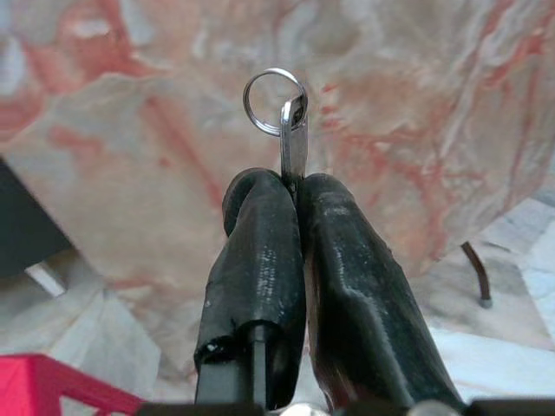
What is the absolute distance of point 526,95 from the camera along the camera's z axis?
1.965 feet

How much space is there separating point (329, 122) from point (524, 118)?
17.83 inches

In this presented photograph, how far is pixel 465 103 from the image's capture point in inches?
20.44

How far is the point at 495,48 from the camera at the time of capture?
497 millimetres

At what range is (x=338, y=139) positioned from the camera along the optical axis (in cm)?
42.5

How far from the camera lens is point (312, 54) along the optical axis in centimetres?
35.4

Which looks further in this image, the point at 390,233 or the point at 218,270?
the point at 390,233

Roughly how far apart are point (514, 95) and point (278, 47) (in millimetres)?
469

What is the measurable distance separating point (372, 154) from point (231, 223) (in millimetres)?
407

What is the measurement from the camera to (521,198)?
79.3cm

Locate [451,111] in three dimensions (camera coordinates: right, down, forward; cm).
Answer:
(26.0, -13.0, 51.1)

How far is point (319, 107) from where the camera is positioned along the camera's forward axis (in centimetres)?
38.9

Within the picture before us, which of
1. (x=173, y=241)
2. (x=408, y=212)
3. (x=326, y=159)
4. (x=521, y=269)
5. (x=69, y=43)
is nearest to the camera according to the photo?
(x=69, y=43)

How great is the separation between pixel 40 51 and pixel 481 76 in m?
0.542

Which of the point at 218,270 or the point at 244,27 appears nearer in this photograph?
the point at 218,270

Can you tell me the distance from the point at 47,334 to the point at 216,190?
0.996 m

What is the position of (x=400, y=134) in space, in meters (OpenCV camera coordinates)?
(0.172, -0.089, 0.476)

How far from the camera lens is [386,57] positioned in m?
0.403

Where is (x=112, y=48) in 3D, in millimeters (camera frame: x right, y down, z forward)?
(-122, -115, 266)

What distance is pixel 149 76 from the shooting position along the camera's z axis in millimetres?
288

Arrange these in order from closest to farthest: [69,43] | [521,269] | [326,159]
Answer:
1. [69,43]
2. [326,159]
3. [521,269]

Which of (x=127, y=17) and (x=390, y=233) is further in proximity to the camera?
(x=390, y=233)

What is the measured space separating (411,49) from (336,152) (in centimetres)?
15.0
